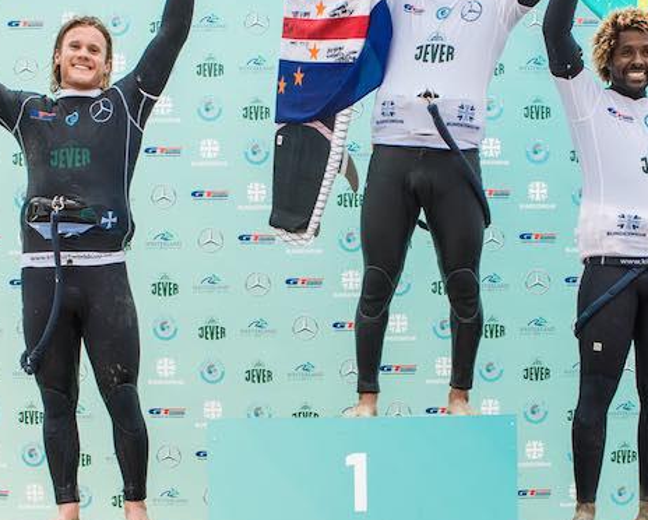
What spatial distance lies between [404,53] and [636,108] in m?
0.74

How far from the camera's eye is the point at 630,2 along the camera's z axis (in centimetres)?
443

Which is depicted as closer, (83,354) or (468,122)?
(468,122)

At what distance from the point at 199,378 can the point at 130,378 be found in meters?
1.43

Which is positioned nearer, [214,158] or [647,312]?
[647,312]

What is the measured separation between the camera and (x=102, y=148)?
340 centimetres

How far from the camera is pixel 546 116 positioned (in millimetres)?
4829

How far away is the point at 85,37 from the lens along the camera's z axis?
137 inches

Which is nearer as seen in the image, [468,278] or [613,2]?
[468,278]

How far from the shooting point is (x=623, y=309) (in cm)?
337

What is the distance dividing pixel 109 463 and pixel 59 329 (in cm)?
158

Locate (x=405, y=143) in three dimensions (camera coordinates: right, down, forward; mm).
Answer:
(245, -350, 3422)

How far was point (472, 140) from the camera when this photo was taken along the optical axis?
344 centimetres

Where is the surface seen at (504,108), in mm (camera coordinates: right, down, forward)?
(769, -644, 4835)

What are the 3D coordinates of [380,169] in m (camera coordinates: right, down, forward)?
(0.17, -0.27, 3.46)

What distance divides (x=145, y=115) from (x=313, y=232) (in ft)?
2.07

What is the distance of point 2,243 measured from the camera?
4848 mm

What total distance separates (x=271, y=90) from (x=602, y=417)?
213cm

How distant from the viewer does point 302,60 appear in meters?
3.52

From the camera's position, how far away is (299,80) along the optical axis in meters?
3.53

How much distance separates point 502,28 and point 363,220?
2.38 ft
